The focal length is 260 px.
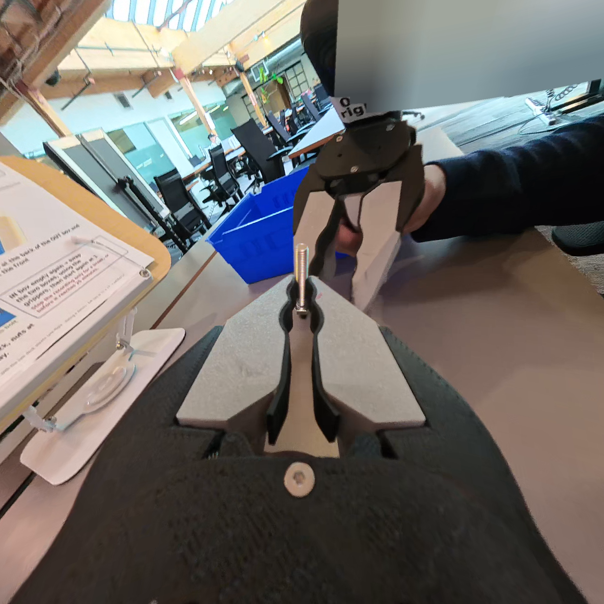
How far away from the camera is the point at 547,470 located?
139mm

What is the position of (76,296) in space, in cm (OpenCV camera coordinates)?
(-25.6, -0.7, 29.0)

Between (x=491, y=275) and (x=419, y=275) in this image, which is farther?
(x=419, y=275)

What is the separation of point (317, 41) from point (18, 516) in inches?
19.96

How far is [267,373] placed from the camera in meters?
0.08

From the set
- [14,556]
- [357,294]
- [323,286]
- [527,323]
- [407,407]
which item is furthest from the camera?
[14,556]

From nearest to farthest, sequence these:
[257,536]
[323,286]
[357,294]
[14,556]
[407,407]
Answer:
1. [257,536]
2. [407,407]
3. [323,286]
4. [357,294]
5. [14,556]

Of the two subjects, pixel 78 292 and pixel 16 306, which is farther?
pixel 78 292

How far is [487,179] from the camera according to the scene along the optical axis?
245mm

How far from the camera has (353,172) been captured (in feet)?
0.62

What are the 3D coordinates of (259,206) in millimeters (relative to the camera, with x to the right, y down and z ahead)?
(-93, -209, 558)

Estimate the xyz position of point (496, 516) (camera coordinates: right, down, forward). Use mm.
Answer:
(37, 41, 49)

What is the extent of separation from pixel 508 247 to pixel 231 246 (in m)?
0.35

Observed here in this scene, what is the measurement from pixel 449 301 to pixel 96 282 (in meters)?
0.40

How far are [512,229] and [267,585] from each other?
13.46 inches

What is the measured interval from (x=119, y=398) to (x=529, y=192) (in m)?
0.54

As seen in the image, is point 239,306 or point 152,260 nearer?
point 152,260

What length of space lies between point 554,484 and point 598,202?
25.2 centimetres

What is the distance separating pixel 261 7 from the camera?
497.7cm

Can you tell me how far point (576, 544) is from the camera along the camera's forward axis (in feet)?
0.39

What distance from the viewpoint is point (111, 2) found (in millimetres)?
3383

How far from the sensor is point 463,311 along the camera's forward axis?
0.768 ft

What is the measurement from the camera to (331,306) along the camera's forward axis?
0.349ft
